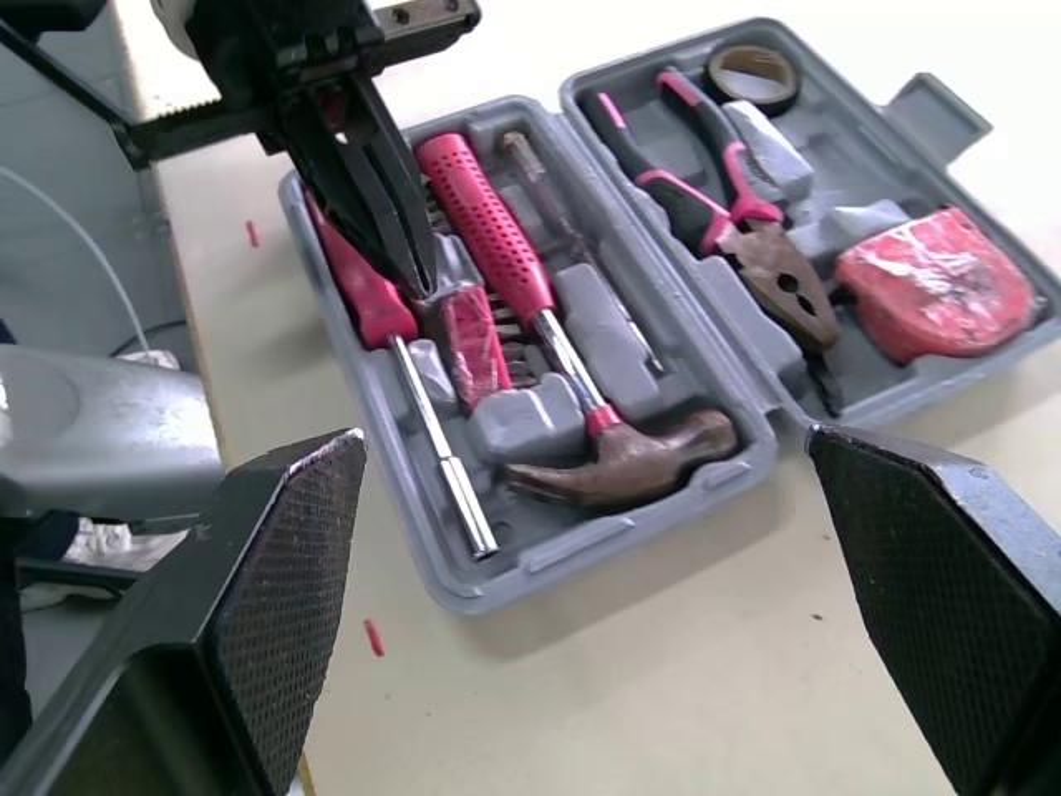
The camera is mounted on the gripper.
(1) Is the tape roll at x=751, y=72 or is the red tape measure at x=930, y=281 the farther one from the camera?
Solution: The tape roll.
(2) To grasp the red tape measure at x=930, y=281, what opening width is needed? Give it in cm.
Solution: 5.8 cm.
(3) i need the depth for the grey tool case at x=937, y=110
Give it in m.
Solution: 0.259 m.
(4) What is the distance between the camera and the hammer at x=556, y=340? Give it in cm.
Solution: 23.3 cm.
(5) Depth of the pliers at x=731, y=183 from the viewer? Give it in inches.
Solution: 10.4 in.
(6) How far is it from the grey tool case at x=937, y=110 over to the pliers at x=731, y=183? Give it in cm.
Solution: 8.6 cm.
